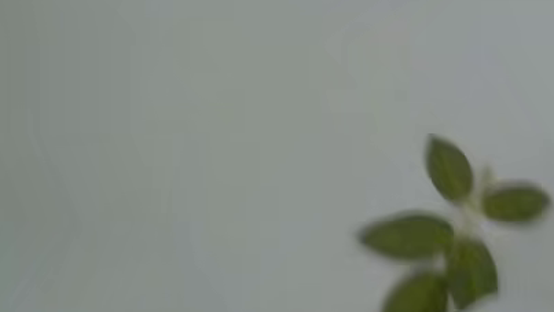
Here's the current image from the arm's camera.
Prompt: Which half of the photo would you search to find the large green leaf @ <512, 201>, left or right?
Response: right

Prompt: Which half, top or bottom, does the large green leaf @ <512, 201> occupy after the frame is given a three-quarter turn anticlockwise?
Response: bottom

